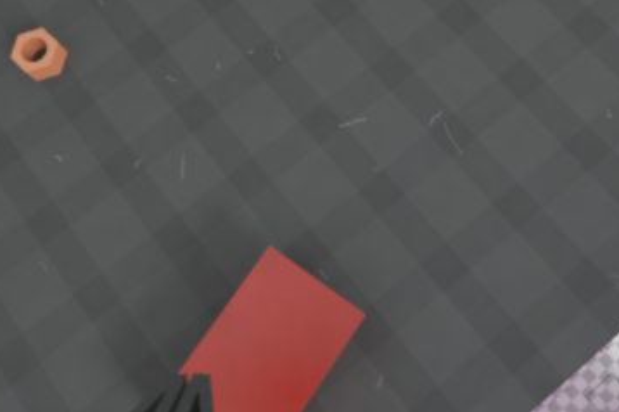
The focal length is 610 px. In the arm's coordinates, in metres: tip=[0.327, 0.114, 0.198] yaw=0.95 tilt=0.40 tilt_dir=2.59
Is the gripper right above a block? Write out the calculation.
Block: pixel (268, 362)
Where the gripper would land: (258, 368)
Gap right in the image ≈ 0.003 m
Gap up in the image ≈ 0.002 m
Image right, in the arm's axes = (cos(yaw), sin(yaw)) = (cos(0.95), sin(0.95)) = (0.582, 0.813)
Image up, in the arm's axes = (-sin(yaw), cos(yaw)) = (-0.813, 0.582)
Move = gap right * image right + gap up * image up = 0.003 * (0.582, 0.813) + 0.002 * (-0.813, 0.582) = (0.000, 0.004) m
Goal = tip + move = (0.327, 0.114) + (0.000, 0.004) = (0.327, 0.118) m
Distance to move = sqrt(0.000^2 + 0.004^2) = 0.004 m
Lined up (within 0.02 m)? 0.004 < 0.02, so yes
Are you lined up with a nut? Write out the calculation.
Nut: pixel (35, 44)
Where the gripper would land: (258, 368)
Gap right in the image ≈ -0.109 m
Gap up in the image ≈ 0.142 m
Image right, in the arm's axes = (cos(yaw), sin(yaw)) = (cos(0.95), sin(0.95)) = (0.582, 0.813)
Image up, in the arm's axes = (-sin(yaw), cos(yaw)) = (-0.813, 0.582)
Move = gap right * image right + gap up * image up = -0.109 * (0.582, 0.813) + 0.142 * (-0.813, 0.582) = (-0.179, -0.006) m
Goal = tip + move = (0.327, 0.114) + (-0.179, -0.006) = (0.148, 0.108) m
Distance to move = sqrt((-0.179)^2 + (-0.006)^2) = 0.179 m
Lined up (within 0.02 m)? 0.179 >= 0.02, so no
